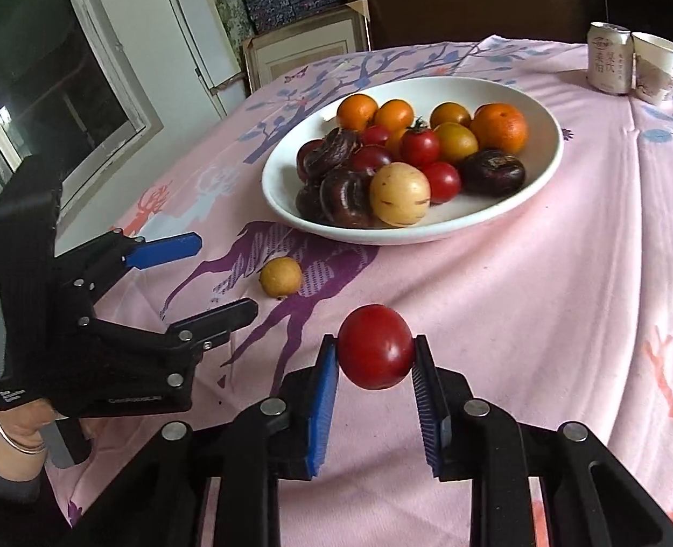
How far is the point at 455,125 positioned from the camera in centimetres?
22.1

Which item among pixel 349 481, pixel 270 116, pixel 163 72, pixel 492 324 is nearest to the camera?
pixel 349 481

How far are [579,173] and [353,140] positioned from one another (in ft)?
0.59

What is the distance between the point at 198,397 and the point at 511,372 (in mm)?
191

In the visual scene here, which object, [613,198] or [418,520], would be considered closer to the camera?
[418,520]

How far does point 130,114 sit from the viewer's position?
110.3cm

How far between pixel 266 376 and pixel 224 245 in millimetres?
151

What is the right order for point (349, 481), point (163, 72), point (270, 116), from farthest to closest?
point (163, 72) > point (270, 116) > point (349, 481)

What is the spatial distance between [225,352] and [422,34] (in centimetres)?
123.3

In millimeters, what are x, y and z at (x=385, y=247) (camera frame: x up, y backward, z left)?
(18, -226, -33)

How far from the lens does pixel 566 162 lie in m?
0.21

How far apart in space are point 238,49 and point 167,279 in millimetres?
1527

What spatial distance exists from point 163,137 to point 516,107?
1.38 metres

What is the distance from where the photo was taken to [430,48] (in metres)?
0.48

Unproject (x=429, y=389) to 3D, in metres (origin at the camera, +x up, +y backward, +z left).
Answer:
(-0.032, -0.086, -0.025)

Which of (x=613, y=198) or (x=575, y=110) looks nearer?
(x=613, y=198)

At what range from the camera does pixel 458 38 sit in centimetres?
89.4

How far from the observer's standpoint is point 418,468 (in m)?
0.13

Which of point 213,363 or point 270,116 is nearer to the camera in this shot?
point 213,363

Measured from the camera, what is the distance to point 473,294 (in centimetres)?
17.8

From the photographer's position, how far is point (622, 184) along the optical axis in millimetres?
178

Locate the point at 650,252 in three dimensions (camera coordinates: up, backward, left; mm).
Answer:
(11, -137, -195)

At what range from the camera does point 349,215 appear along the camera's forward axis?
20.1 centimetres
